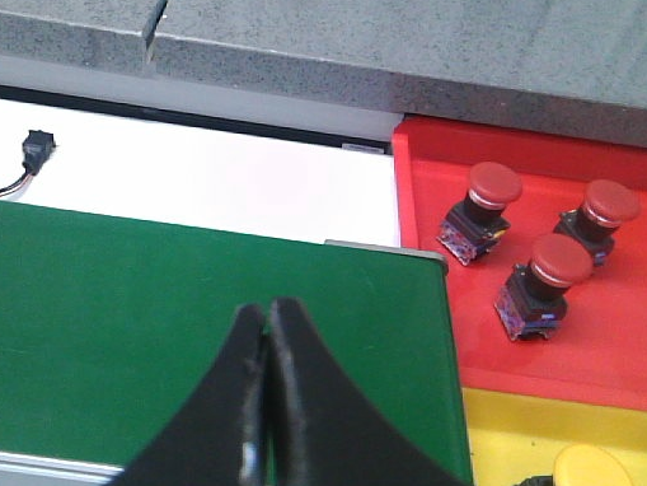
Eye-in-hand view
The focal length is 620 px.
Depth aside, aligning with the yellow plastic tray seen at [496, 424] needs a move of 14 cm to the right and 20 cm down.
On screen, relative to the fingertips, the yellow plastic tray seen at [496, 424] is lower.
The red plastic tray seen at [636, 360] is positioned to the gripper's right.
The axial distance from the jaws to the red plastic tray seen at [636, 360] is 27 cm.
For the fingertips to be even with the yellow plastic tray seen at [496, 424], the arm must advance 21 cm.
